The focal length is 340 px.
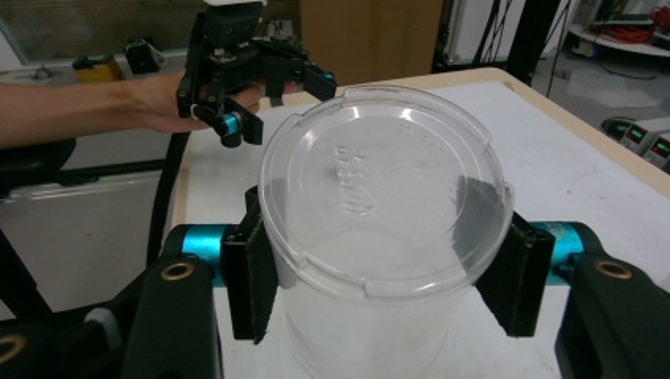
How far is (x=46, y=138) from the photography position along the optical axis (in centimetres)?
35.4

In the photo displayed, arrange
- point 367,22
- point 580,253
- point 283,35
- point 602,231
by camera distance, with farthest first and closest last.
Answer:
point 283,35
point 367,22
point 602,231
point 580,253

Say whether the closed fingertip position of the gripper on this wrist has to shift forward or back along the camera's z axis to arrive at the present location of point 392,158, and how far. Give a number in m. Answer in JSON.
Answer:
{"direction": "back", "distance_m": 0.022}

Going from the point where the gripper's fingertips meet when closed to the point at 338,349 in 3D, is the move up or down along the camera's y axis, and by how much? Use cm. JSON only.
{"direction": "down", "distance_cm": 3.8}

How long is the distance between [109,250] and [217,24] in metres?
1.076

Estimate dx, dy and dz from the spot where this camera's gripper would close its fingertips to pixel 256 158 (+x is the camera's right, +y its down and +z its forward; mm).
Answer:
(-107, -45, 320)

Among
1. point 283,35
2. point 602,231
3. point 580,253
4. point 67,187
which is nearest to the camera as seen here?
point 580,253

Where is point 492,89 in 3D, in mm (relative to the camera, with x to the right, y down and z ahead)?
(261, -165, 566)

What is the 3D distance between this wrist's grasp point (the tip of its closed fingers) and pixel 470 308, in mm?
211

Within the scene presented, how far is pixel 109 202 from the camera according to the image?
1.253 metres

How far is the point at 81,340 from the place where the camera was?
0.197 ft

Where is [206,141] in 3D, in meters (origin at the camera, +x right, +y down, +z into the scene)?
(-0.174, -0.065, 0.464)

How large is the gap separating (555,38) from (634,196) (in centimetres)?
215.3

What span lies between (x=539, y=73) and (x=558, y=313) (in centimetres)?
231.6

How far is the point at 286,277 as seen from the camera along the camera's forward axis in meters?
0.084

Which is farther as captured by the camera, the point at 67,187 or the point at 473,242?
the point at 67,187

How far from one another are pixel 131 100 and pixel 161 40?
2.119 metres

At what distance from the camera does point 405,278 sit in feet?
0.241

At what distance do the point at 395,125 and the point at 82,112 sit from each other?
0.367 m

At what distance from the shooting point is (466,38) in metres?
1.907

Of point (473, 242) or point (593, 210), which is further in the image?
point (593, 210)

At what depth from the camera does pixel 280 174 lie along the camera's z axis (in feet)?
0.289

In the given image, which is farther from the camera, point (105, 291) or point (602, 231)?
point (105, 291)

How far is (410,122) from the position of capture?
0.325 feet

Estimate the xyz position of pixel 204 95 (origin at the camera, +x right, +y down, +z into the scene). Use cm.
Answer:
(-10.8, -7.8, 28.4)

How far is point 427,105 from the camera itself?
0.337ft

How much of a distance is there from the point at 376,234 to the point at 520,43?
4.802ft
